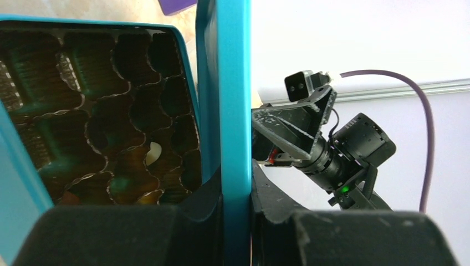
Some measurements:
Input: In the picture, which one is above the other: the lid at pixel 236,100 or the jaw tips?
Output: In the picture, the lid at pixel 236,100 is above the jaw tips.
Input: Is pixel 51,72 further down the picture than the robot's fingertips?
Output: No.
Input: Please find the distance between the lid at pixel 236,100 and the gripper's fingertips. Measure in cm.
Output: I'd put it at 7.1 cm.
